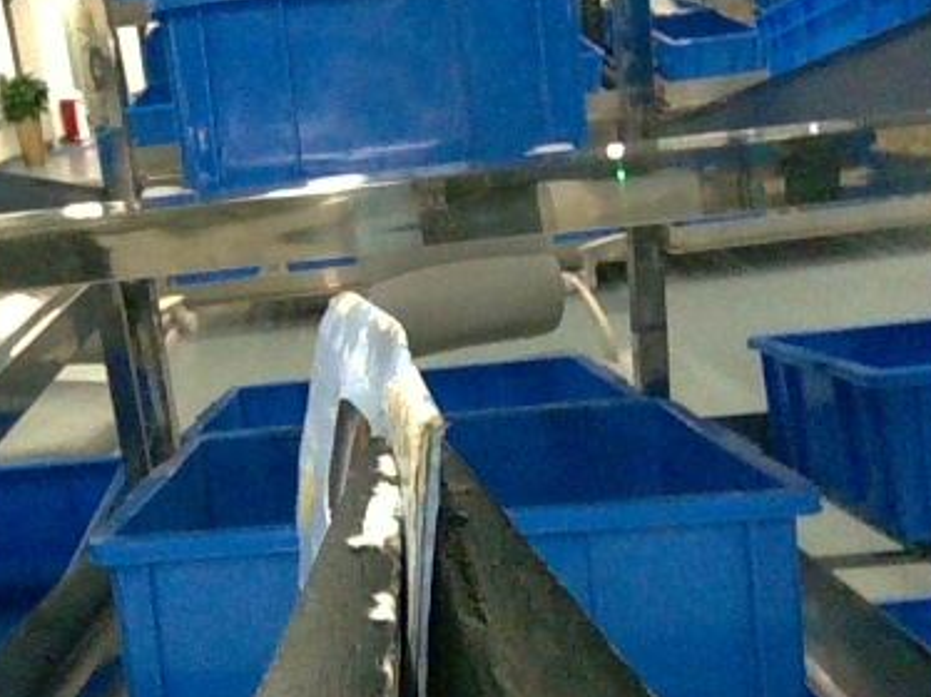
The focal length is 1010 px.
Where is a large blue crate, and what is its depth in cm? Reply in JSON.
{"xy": [469, 38], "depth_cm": 79.5}
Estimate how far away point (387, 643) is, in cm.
7.0
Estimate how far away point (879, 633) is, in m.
0.69
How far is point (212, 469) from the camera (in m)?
0.99
